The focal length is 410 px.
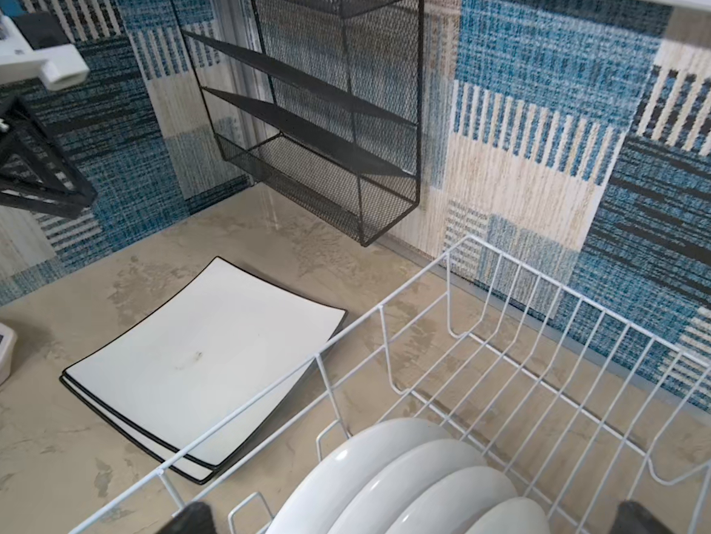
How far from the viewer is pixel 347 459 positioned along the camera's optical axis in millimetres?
234

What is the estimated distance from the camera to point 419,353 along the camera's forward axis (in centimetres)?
51.1

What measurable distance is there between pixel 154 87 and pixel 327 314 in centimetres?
47.2

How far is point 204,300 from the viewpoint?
54.8 centimetres

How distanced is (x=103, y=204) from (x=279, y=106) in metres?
0.32

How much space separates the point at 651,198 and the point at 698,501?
0.30 m

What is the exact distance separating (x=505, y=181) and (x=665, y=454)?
13.87 inches

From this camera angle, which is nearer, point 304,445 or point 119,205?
point 304,445

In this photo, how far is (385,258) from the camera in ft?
2.15

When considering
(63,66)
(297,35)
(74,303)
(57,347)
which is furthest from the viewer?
(297,35)

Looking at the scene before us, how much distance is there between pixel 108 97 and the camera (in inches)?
26.94

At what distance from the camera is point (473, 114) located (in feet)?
1.70

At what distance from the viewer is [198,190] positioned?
841mm

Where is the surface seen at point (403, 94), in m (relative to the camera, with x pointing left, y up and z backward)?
(-0.071, 0.221, -0.582)

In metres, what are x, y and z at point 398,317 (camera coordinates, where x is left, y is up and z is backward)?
(-0.063, -0.067, -0.561)

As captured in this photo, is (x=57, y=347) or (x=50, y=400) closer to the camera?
(x=50, y=400)

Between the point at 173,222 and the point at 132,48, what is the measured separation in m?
0.27

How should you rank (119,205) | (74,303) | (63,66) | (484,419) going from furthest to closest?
(119,205)
(74,303)
(484,419)
(63,66)

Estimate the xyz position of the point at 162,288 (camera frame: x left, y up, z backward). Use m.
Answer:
(0.267, -0.032, -0.627)

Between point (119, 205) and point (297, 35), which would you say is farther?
point (119, 205)

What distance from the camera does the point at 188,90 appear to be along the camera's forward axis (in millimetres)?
758

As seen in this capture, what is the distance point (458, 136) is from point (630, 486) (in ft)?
1.43

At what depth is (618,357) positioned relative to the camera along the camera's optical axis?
48.9 centimetres
